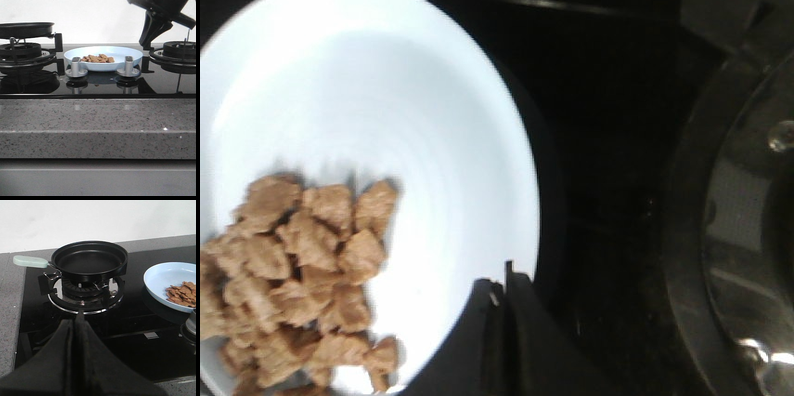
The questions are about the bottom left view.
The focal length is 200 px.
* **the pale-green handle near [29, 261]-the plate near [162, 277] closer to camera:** the pale-green handle
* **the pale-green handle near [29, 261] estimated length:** 6.5 cm
